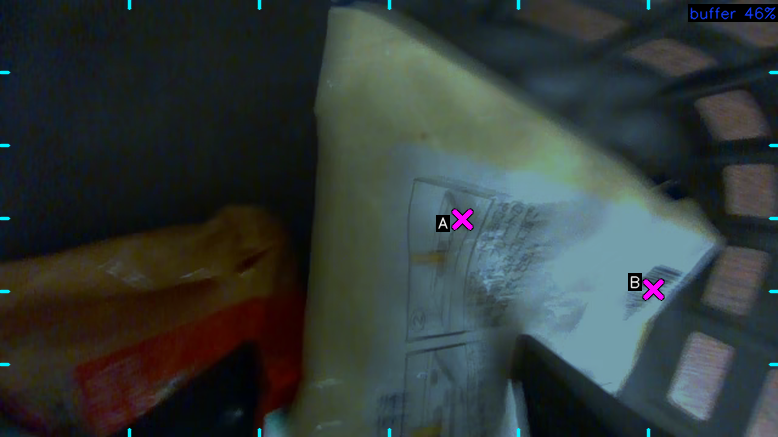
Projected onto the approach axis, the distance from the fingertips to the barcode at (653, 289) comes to 3.0 cm.
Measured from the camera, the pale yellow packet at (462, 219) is 9.1 cm away.
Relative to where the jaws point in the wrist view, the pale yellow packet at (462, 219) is 3.2 cm up.
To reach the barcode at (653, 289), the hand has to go right.
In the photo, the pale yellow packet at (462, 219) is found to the right of the gripper.
